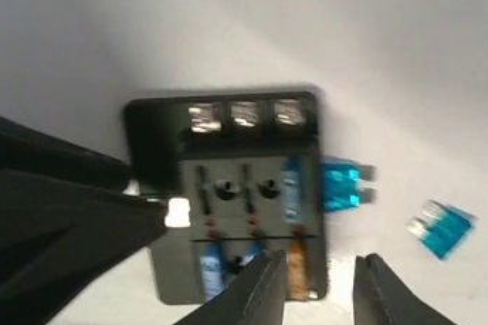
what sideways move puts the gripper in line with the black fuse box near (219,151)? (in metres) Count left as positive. +0.03
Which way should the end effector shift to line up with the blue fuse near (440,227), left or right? right
